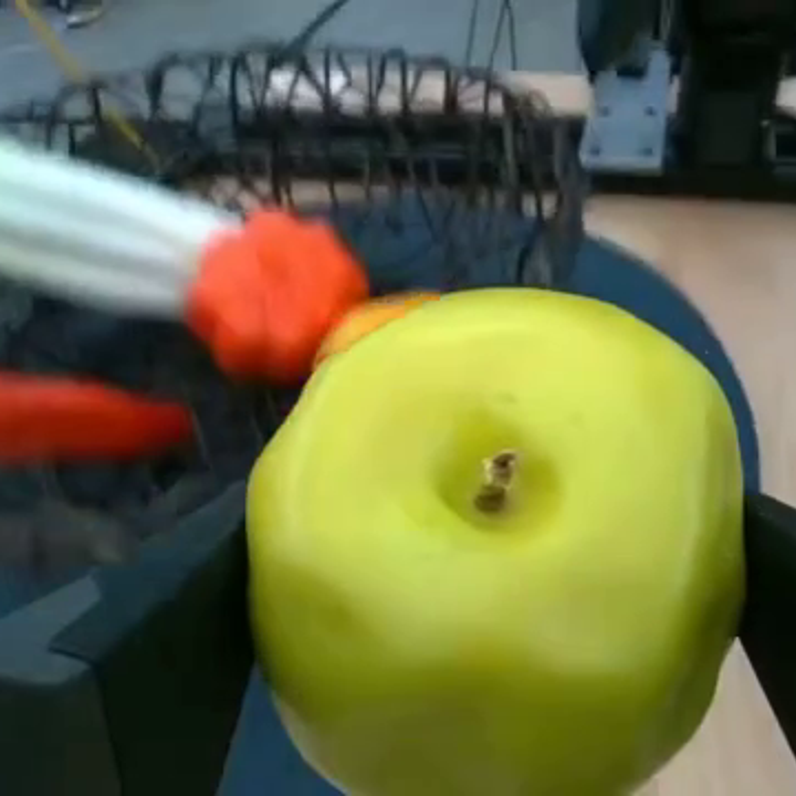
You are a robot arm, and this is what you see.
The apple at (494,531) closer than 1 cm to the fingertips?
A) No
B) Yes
A

